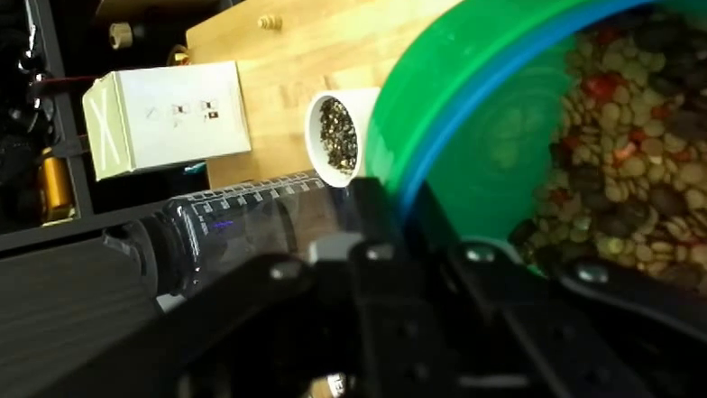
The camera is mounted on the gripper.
* **the bowl located at (463,45) distance from lens:** 16.6 centimetres
* **point (175,326) distance from lens:** 10.2 centimetres
* **point (420,361) distance from lens:** 9.3 centimetres
* **point (575,263) distance from lens:** 13.0 centimetres
* **point (104,118) distance from lens:** 77.1 centimetres
* **point (624,392) distance from lens:** 9.0 centimetres
